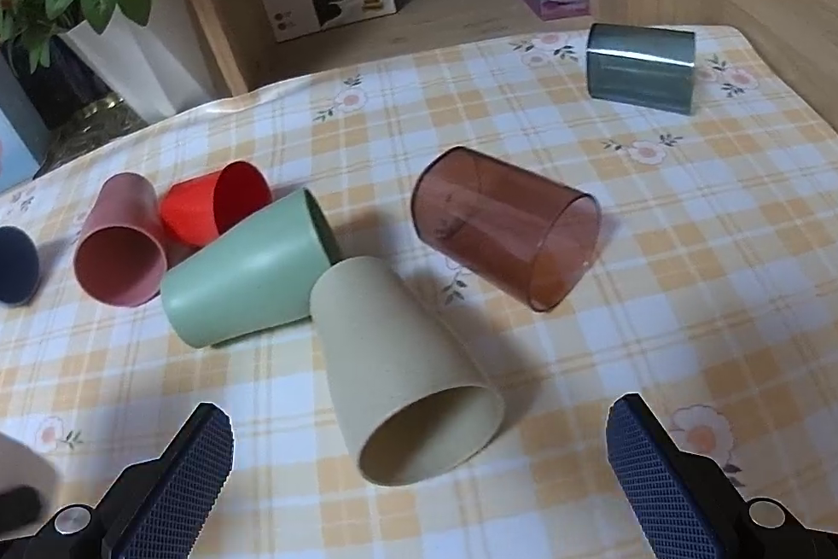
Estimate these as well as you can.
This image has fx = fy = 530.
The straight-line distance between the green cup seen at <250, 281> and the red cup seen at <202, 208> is 85 mm.
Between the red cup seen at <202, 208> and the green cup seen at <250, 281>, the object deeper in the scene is the red cup.
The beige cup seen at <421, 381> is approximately 61 mm in width.
